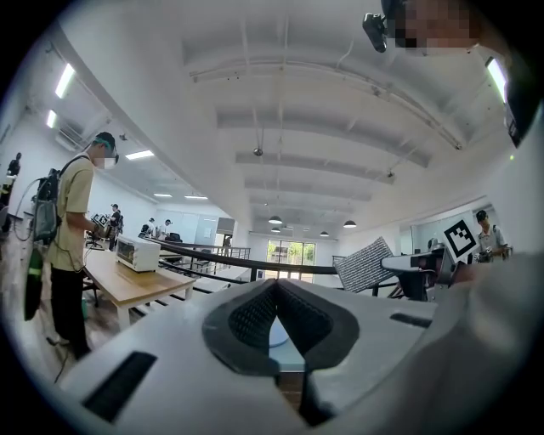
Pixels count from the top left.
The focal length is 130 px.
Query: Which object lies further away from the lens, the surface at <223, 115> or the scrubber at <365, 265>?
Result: surface at <223, 115>
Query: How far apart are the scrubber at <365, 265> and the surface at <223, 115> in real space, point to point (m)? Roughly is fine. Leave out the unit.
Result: 3.4
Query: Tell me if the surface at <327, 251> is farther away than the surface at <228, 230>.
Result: yes
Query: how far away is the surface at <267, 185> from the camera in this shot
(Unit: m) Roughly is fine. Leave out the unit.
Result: 5.2
